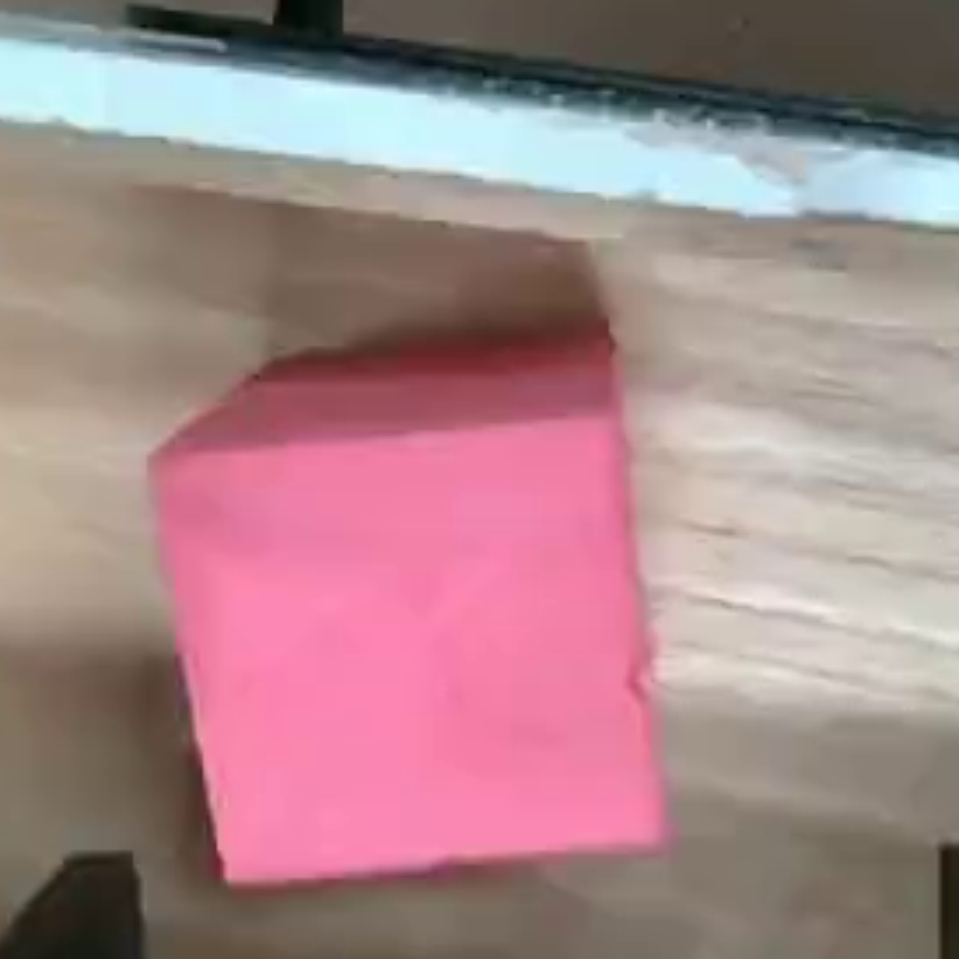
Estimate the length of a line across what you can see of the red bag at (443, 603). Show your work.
True span ≈ 5.6 cm
Edge pixels: (176, 635), (638, 580)
Span in the image = sqrt((638 - 176)^2 + (635 - 580)^2) = 465 px
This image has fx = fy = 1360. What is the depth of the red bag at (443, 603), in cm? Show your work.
Depth = focal length * true span / span in the image = 1360 * 5.6 / 465 = 16.4 cm
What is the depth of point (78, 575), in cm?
22.8
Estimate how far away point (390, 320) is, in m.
0.217
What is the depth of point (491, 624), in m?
0.165
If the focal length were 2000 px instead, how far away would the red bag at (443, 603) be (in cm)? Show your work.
Depth = focal length * true span / span in the image = 2000 * 5.6 / 465 = 24.1 cm
